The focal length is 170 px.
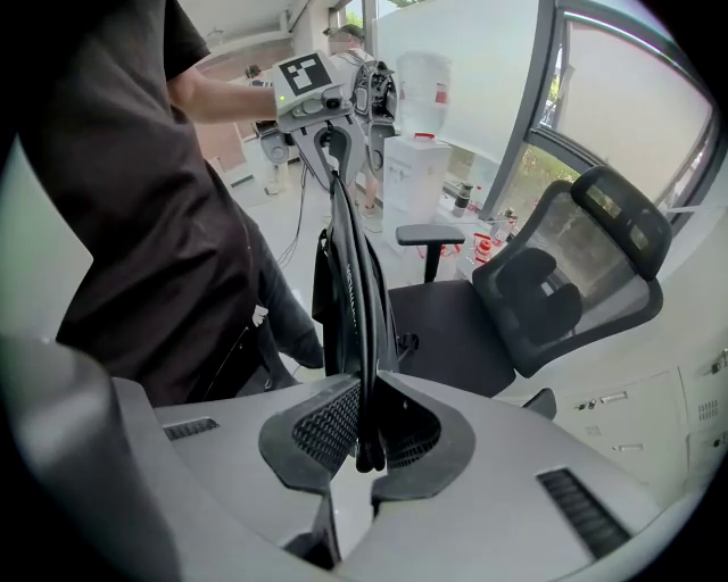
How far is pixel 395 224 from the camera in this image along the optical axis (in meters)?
1.203

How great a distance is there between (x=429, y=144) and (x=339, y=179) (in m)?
0.862

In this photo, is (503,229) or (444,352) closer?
(444,352)

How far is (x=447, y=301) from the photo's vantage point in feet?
2.088

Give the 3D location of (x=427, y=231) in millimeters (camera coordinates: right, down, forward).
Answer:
(176, -178, 494)

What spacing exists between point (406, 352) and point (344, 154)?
21.04 inches

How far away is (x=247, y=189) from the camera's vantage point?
7.598 feet

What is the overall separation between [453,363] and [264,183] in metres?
3.089

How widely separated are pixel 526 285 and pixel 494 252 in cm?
42.6

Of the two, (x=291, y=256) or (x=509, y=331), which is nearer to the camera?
(x=509, y=331)

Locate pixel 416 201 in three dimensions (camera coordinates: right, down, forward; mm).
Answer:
(289, -535, 958)

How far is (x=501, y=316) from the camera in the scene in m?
0.565

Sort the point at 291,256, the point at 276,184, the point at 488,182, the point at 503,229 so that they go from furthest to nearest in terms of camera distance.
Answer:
the point at 276,184, the point at 291,256, the point at 488,182, the point at 503,229

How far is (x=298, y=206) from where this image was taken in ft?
6.282

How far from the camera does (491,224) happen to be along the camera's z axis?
3.335 feet

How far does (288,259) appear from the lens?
1454 mm

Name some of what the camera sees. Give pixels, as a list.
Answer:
- black bag (355, 297)

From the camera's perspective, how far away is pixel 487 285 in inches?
24.12
